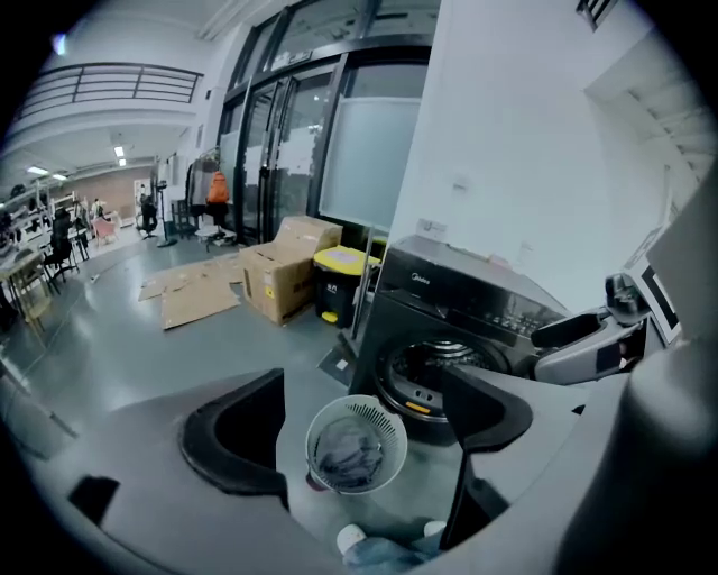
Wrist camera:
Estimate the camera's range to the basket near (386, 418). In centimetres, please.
57.4

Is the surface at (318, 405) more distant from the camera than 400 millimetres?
yes

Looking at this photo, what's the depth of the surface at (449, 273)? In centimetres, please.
37.0

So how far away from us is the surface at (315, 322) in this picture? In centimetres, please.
130.2

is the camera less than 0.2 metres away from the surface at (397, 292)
no

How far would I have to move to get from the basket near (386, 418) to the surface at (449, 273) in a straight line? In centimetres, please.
60.3

